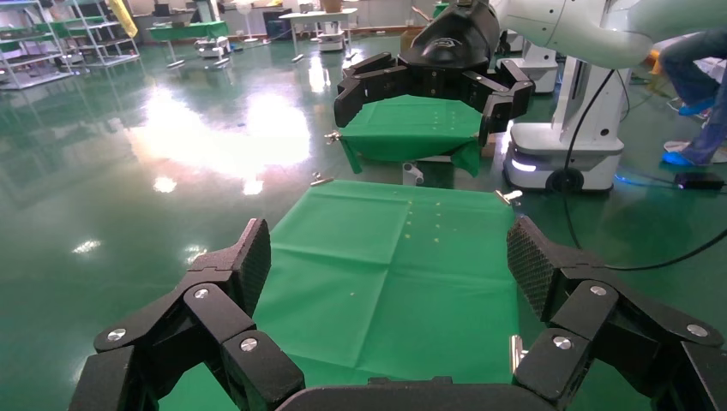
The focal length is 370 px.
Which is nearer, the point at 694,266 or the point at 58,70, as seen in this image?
the point at 694,266

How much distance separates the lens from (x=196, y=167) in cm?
274.3

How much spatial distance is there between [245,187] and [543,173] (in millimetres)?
1844

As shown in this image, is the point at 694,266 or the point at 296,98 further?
the point at 296,98

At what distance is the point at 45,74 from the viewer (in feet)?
17.404

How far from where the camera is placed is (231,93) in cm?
424.1

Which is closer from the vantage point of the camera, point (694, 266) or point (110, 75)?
point (694, 266)

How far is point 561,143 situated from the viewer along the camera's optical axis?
201.5 centimetres

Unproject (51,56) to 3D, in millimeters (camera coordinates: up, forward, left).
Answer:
(2268, 5466, 4632)

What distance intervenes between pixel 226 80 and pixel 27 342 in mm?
3902

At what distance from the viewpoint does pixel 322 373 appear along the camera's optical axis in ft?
2.000

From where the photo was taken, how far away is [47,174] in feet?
8.858

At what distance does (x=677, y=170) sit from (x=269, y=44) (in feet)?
20.414

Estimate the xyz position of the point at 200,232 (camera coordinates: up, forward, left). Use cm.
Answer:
(-12.6, 208.2, 91.9)

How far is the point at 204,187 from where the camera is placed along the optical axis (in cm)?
250.3

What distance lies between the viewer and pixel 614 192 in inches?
80.81

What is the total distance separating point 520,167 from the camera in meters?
2.104

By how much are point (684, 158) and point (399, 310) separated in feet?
8.045

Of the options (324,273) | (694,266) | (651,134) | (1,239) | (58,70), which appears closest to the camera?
(324,273)

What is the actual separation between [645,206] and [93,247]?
9.597 feet

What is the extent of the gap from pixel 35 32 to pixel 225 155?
16.018ft

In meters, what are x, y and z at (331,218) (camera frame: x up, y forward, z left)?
(-0.023, 0.970, 0.086)

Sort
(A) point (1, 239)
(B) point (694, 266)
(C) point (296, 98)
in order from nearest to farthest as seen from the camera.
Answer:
1. (B) point (694, 266)
2. (A) point (1, 239)
3. (C) point (296, 98)
